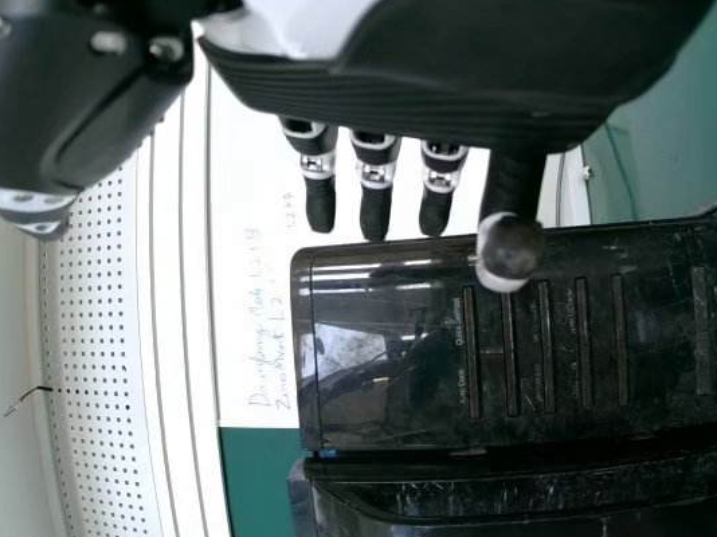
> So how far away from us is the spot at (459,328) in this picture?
approx. 22.8 centimeters
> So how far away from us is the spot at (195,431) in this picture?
approx. 71.4 centimeters
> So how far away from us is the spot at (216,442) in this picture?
approx. 70.4 centimeters
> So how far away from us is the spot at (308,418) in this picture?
approx. 24.0 centimeters
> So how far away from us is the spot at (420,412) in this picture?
approx. 22.9 centimeters
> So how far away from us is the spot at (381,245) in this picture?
approx. 24.1 centimeters
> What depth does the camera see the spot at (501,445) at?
approx. 22.0 centimeters
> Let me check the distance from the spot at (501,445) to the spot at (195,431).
approx. 60.6 centimeters
